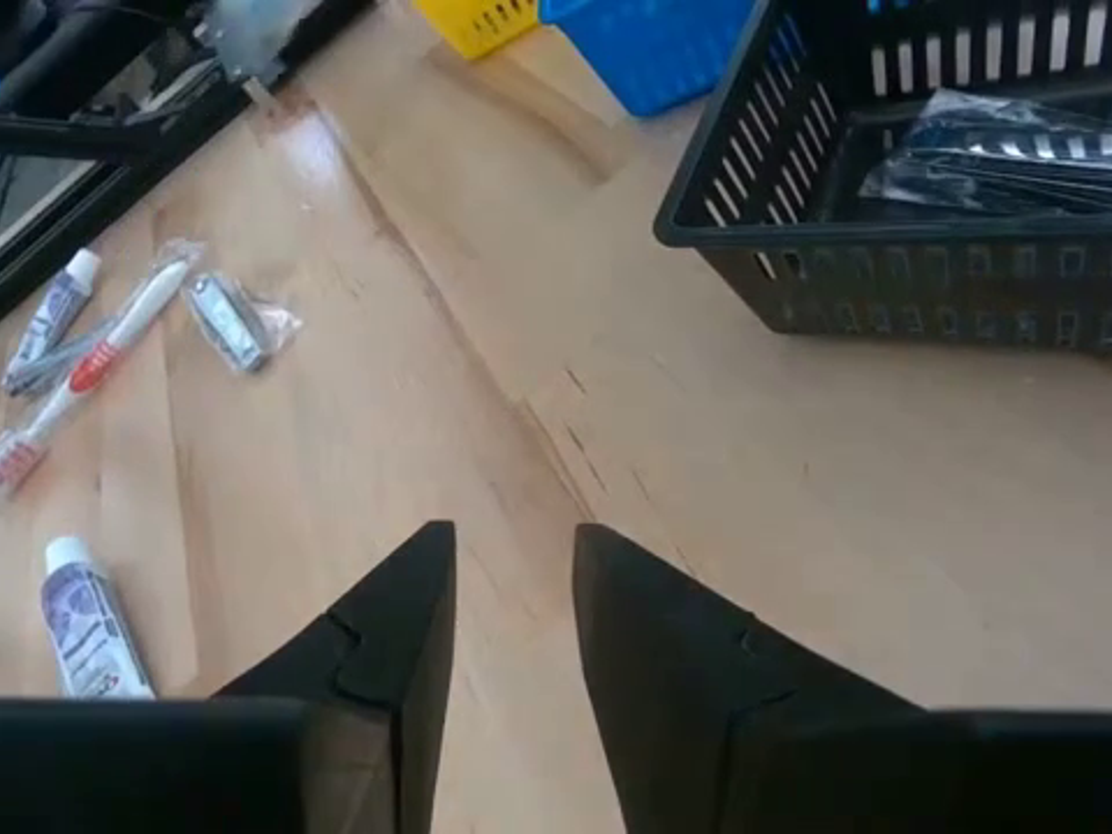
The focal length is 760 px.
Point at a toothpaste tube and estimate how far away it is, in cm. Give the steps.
Position in the image: (100, 663)
Opposite edges: (53, 638), (122, 611)
Size in the image = sqrt((122 - 53)^2 + (638 - 611)^2) = 74 px
Actual size: about 2.8 cm
Distance = focal length * actual size / size in the image = 760 * 2.8 / 74 = 28.8 cm
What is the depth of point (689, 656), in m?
0.07
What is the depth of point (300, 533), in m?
0.26
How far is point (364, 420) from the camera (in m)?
0.28
